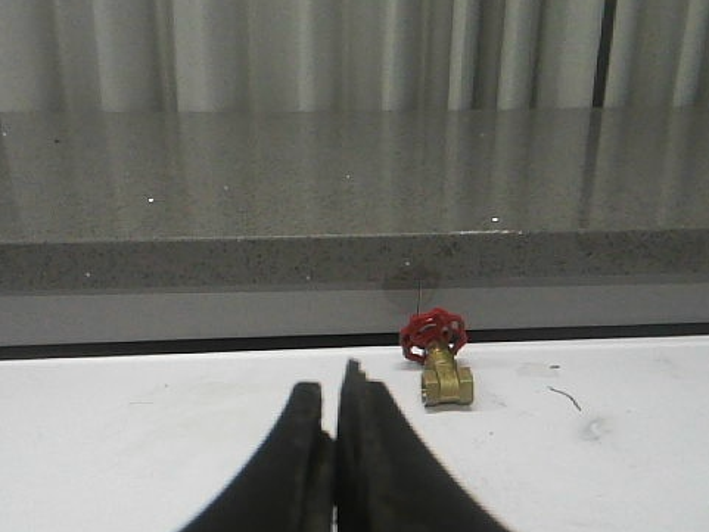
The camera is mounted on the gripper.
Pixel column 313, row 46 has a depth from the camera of 43.9 inches.
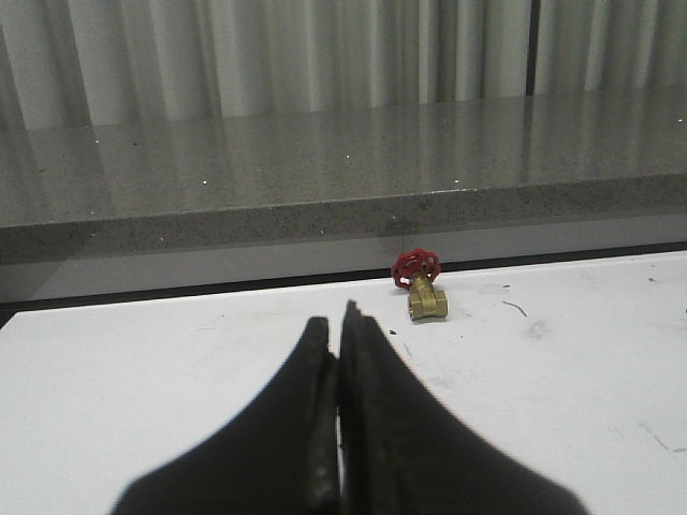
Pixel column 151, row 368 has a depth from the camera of 17.8 inches.
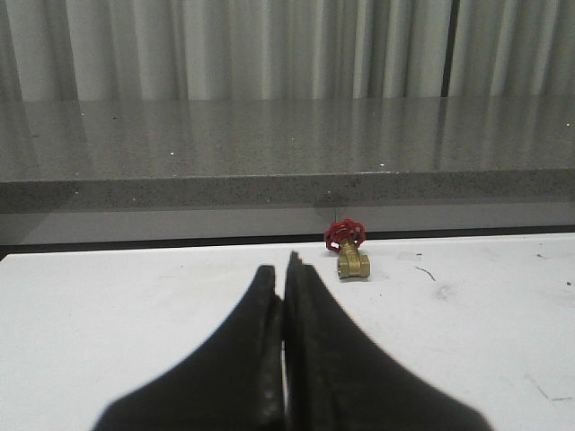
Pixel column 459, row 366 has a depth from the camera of 14.6 inches.
